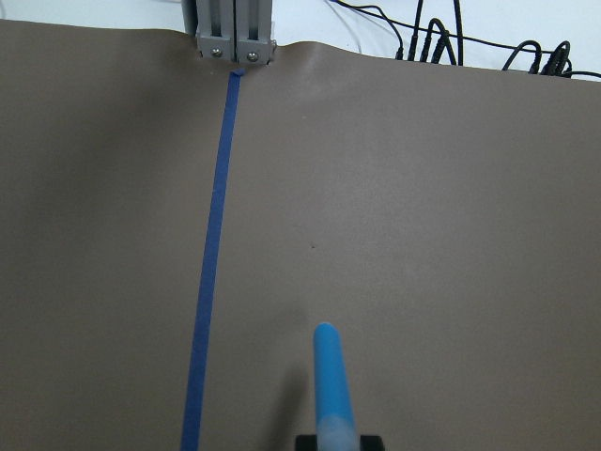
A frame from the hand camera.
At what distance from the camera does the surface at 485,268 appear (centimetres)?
33.3 centimetres
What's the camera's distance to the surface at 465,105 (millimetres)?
415 millimetres
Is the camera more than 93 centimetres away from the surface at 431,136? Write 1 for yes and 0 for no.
0
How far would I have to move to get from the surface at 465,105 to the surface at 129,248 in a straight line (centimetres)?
32.7 centimetres
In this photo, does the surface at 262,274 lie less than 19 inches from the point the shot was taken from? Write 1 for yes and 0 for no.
1
